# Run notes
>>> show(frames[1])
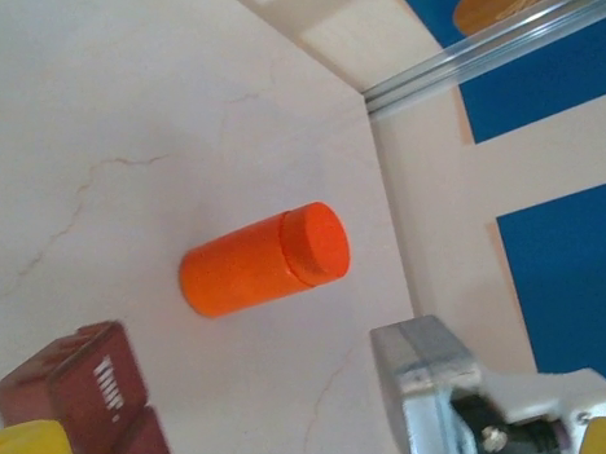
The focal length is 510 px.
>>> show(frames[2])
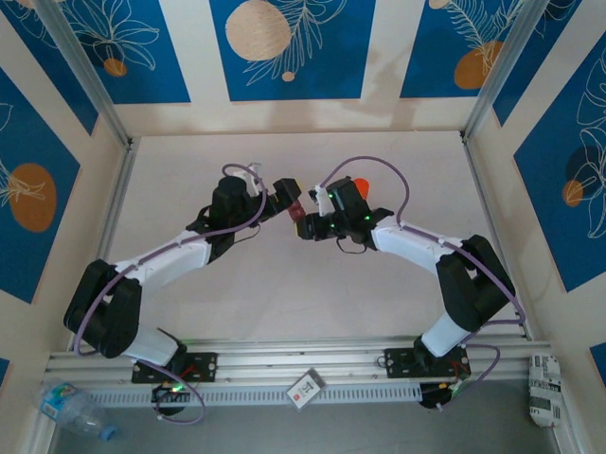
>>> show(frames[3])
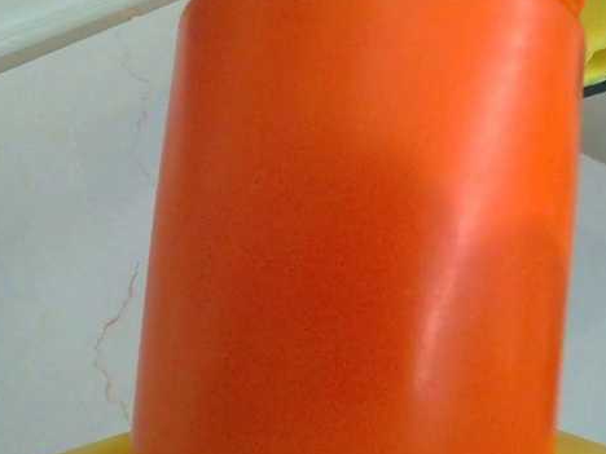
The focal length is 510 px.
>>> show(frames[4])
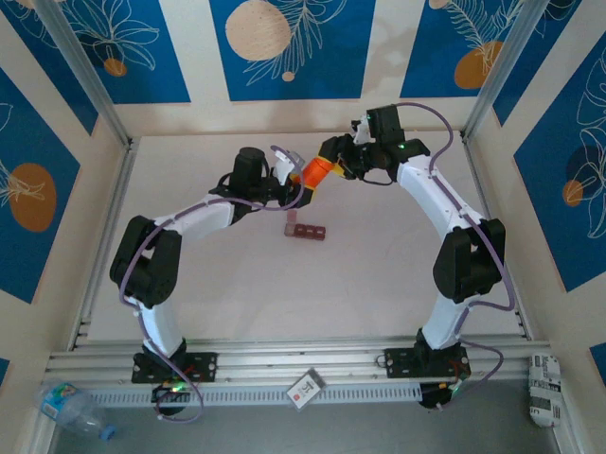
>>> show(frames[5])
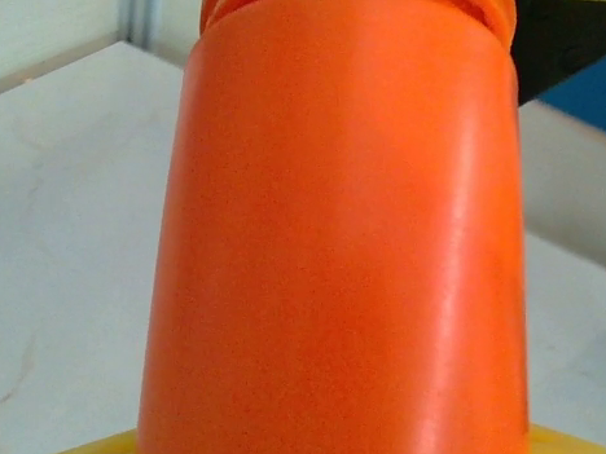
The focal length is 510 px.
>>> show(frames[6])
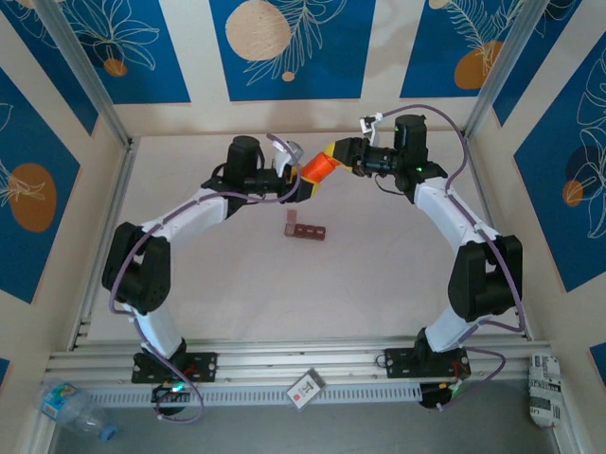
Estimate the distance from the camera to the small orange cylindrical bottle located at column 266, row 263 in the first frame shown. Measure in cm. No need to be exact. 31 centimetres
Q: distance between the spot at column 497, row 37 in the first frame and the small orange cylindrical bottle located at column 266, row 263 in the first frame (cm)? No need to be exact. 56 centimetres
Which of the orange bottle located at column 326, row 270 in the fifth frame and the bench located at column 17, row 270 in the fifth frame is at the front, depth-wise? the orange bottle
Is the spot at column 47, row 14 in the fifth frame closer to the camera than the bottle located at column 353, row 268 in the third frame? no
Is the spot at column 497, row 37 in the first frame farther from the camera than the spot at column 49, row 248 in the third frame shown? yes
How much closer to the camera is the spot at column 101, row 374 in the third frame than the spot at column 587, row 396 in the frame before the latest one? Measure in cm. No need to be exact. 17 centimetres
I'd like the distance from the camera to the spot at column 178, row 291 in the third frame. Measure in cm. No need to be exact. 6 centimetres
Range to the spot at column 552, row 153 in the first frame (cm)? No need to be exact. 66 centimetres
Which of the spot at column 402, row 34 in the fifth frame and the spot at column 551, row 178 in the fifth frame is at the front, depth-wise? the spot at column 402, row 34 in the fifth frame
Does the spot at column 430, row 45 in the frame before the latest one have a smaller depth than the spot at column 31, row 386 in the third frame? yes
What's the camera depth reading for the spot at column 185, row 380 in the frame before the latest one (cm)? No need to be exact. 6 centimetres
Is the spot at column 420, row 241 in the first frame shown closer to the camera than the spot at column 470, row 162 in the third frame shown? no
